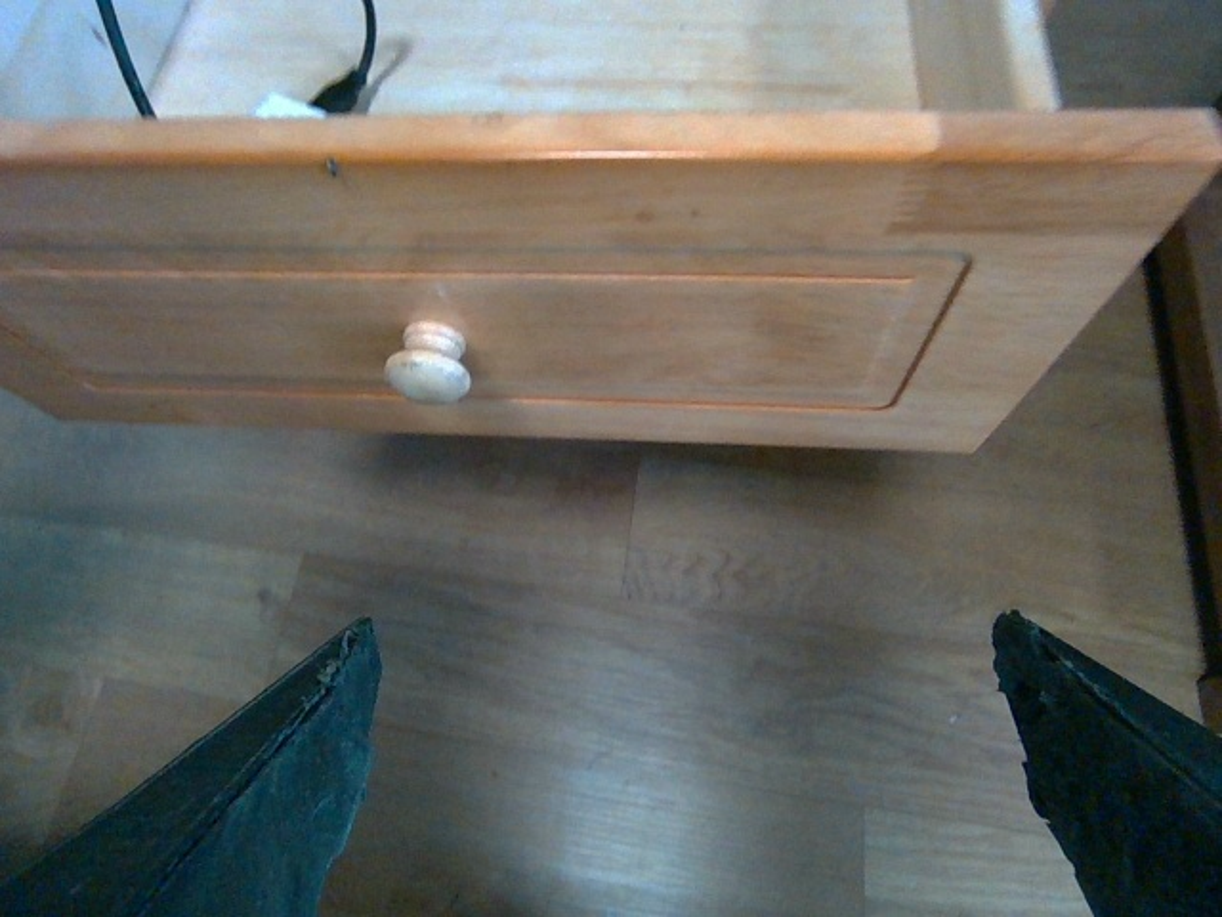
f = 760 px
[request] How wide is the round knob located at column 426, row 371 from the gripper's point of view? Roughly is fine.
[reply] 2 centimetres
